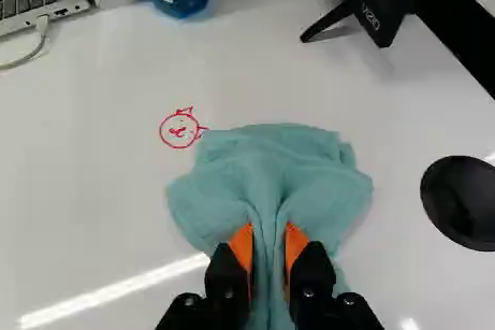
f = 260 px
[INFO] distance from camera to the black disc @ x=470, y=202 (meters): 0.226
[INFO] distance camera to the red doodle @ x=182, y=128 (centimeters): 26.2
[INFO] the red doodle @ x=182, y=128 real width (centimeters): 4.1
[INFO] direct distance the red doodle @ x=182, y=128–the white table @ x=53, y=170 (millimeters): 128
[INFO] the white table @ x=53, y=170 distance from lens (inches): 9.6
